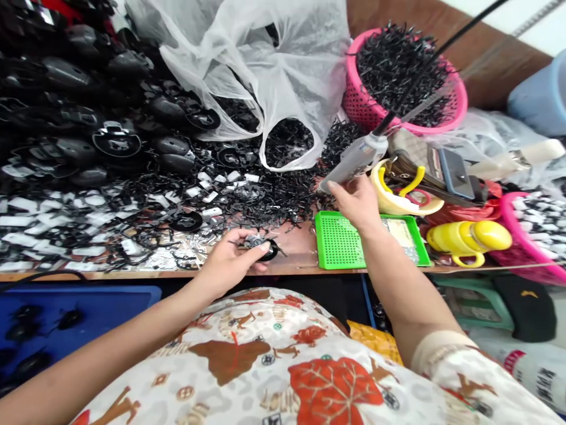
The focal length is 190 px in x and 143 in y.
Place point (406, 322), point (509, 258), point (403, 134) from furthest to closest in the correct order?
1. point (509, 258)
2. point (403, 134)
3. point (406, 322)

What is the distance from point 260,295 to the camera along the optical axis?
34.0cm

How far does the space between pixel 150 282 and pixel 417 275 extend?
52.2cm

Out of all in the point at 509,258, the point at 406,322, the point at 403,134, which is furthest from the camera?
the point at 509,258

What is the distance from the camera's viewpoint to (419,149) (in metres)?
0.400

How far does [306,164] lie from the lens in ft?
1.322

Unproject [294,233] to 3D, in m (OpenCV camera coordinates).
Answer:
(0.025, 0.059, 0.387)

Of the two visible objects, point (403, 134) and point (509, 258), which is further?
point (509, 258)

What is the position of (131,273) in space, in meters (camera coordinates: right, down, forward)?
(-0.223, 0.119, 0.295)

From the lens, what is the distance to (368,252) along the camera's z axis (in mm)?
291

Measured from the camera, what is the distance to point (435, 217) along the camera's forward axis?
1.485 feet

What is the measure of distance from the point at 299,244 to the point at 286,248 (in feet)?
0.095

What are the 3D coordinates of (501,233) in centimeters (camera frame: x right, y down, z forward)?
(44.7, 5.8, 34.4)

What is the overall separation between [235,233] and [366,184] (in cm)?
22.9

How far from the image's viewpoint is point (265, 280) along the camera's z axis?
0.514 m

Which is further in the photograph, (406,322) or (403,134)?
(403,134)

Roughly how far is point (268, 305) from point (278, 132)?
455mm

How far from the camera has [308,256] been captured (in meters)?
0.373

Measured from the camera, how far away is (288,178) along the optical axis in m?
0.404

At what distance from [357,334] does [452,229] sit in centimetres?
45.8

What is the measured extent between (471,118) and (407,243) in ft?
1.590

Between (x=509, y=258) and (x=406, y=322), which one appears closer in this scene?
(x=406, y=322)

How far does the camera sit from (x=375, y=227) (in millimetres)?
275
